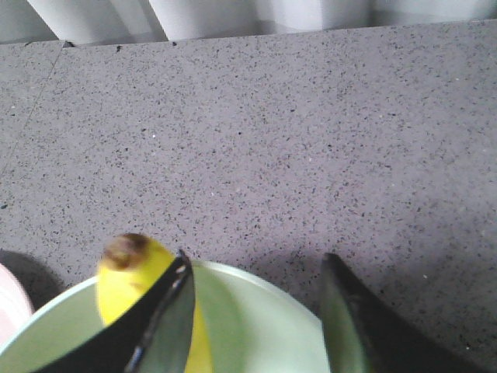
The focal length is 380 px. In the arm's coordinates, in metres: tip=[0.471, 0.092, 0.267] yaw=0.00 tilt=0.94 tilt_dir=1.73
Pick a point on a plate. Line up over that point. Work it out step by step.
Plate: pixel (261, 330)
Where the gripper would land: (281, 317)
Error right in the picture ≈ -0.016 m
Error up in the picture ≈ 0.002 m
Picture right, in the arm's axes = (cos(yaw), sin(yaw)) = (cos(0.00), sin(0.00)) = (1.000, 0.000)
Picture up, in the arm's axes = (-sin(yaw), cos(yaw)) = (0.000, 1.000)
Move = error right × picture right + error up × picture up = -0.016 × (1.000, 0.000) + 0.002 × (0.000, 1.000) = (-0.016, 0.002) m
Goal = tip + move = (0.471, 0.092) + (-0.016, 0.002) = (0.455, 0.094) m
Distance to move = √((-0.016)² + 0.002²) = 0.016 m
Lined up already (within 0.02 m)? 0.016 < 0.02, so yes
